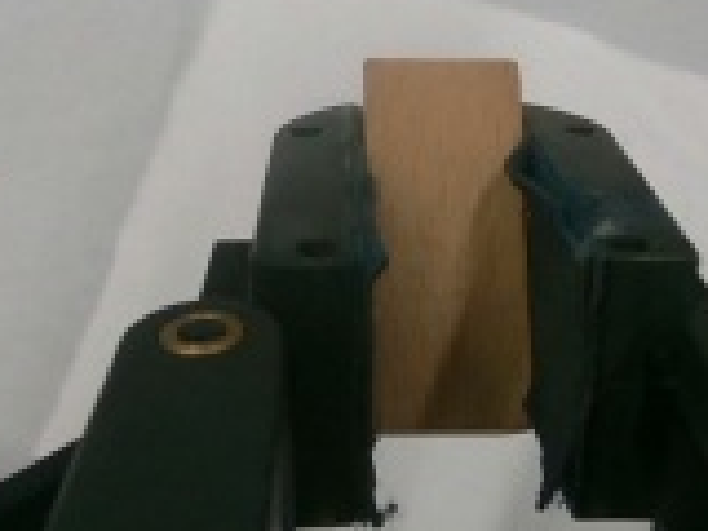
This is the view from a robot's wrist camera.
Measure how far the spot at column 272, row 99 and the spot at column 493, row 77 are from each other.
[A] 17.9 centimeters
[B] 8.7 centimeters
B
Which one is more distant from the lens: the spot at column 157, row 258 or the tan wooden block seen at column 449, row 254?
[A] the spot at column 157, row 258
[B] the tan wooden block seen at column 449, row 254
A
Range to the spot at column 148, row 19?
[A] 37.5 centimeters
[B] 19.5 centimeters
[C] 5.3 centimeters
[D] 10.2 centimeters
B
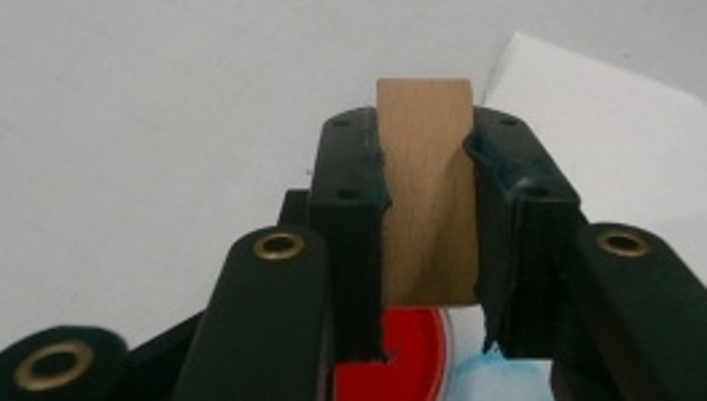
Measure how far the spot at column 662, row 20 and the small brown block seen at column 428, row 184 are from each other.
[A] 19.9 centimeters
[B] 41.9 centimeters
A
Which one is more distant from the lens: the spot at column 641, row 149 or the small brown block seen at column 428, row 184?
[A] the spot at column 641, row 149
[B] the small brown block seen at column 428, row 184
A
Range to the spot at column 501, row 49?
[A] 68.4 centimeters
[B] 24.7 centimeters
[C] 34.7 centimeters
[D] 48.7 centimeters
B
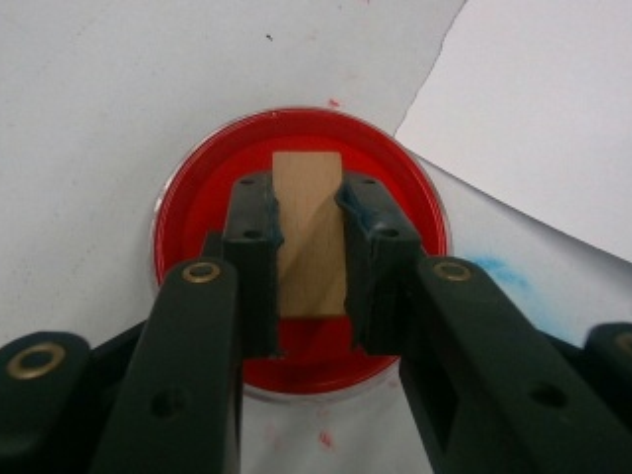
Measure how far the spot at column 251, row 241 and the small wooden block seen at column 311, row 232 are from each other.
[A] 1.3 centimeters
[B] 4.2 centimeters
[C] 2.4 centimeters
C
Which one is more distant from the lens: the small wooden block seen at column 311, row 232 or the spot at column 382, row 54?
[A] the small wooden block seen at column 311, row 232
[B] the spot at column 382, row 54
B
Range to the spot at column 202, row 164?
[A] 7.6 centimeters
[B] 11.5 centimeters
B
